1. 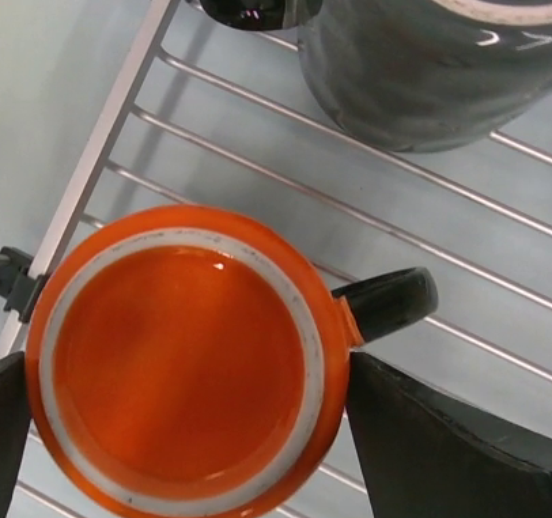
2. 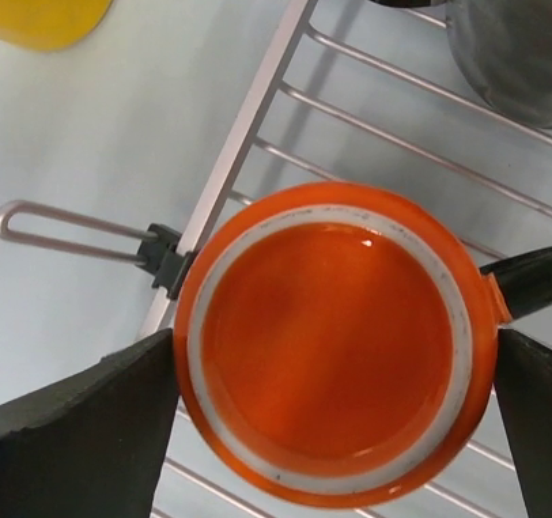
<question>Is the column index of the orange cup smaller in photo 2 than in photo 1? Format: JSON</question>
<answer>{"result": "no"}</answer>
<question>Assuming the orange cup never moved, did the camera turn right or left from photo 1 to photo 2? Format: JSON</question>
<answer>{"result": "left"}</answer>
